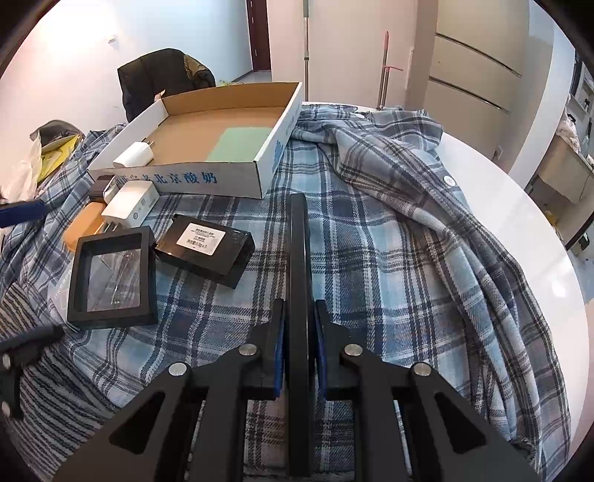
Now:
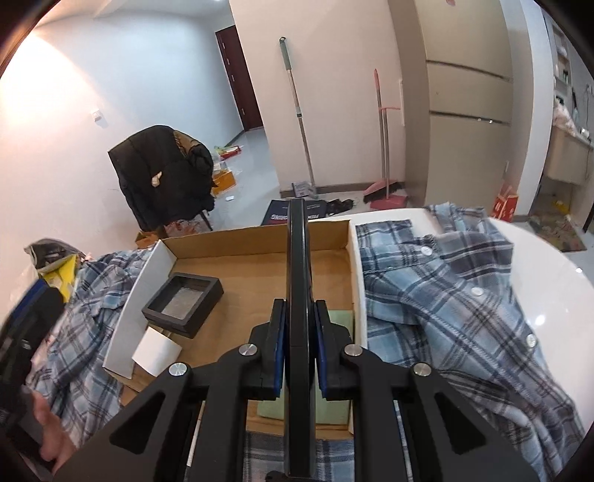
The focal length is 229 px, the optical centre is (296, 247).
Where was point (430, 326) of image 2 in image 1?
[336, 130]
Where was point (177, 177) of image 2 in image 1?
hidden
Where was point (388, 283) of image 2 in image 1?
[317, 121]
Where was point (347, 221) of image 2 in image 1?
[296, 83]
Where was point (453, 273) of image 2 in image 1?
[379, 132]
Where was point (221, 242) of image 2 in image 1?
[204, 98]
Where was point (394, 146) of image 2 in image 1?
[392, 105]
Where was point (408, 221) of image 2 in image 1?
[354, 106]
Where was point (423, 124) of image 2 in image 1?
[421, 87]
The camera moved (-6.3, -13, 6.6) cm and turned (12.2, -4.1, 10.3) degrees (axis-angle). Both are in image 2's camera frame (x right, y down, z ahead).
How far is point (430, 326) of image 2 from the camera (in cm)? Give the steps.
In image 1: (336, 130)
Lens distortion: too large to triangulate
Depth by eye ≈ 13.9 cm
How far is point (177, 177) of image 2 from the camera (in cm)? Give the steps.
In image 1: hidden, so can't triangulate
Depth by eye ≈ 115.7 cm
